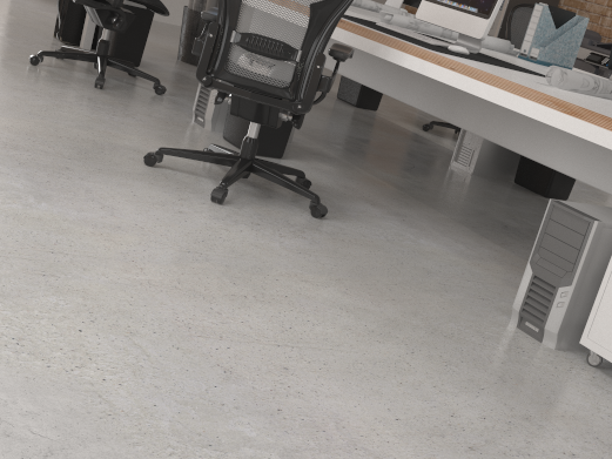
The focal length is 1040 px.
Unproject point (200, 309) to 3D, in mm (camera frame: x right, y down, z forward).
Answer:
(-296, 224, 2908)

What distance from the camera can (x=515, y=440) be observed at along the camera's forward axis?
2621 millimetres

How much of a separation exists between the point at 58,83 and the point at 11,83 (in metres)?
0.38

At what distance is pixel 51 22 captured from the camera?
780 cm

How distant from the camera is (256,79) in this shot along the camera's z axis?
13.3ft

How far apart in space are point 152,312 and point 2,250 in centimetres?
49

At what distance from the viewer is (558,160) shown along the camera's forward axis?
4667mm

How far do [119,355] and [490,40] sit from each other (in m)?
3.72

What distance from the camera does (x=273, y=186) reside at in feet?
15.2

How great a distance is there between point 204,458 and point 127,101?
3.76 m

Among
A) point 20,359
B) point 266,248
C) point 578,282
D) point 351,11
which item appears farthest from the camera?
point 351,11

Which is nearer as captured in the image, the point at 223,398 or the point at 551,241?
the point at 223,398

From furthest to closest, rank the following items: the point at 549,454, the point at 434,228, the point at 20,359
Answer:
the point at 434,228, the point at 549,454, the point at 20,359

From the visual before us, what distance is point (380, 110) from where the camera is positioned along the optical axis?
8.09 metres

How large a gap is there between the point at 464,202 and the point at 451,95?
575 mm

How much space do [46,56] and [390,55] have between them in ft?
9.10

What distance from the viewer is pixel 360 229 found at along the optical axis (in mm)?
4291

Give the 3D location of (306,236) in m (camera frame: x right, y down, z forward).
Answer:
(0.00, 0.03, 3.95)

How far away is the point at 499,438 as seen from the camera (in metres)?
2.61

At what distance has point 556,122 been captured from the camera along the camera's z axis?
3.53m

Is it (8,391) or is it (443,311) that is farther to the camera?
(443,311)

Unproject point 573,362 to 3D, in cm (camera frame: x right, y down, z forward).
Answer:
(87, 43, 337)

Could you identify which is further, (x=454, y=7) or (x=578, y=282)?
(x=454, y=7)
